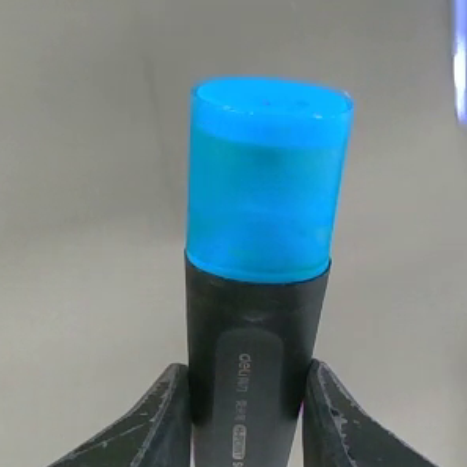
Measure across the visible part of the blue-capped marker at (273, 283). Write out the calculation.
True span ≈ 2.6 cm
Endpoints: (187, 280), (324, 286)
Apparent span = sqrt((324 - 187)^2 + (286 - 280)^2) = 137 px
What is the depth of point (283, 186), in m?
0.101
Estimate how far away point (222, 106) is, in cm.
9.6
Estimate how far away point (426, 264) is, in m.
0.295
